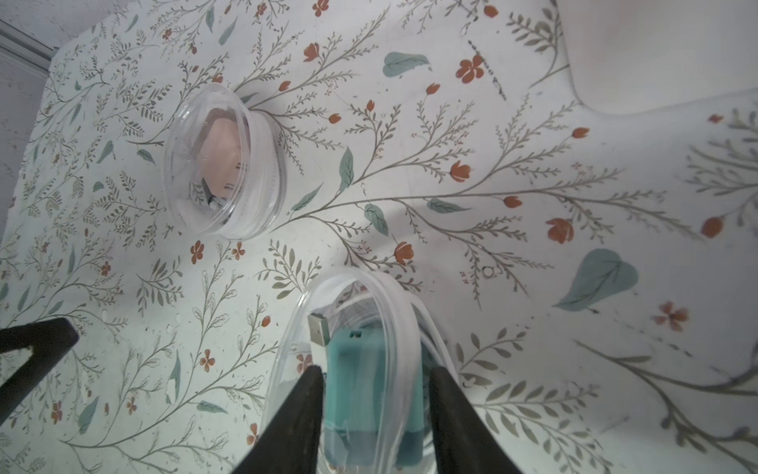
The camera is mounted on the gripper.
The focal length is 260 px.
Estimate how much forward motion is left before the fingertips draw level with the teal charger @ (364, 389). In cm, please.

0.7 cm

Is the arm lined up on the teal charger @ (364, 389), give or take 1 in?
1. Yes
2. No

1.

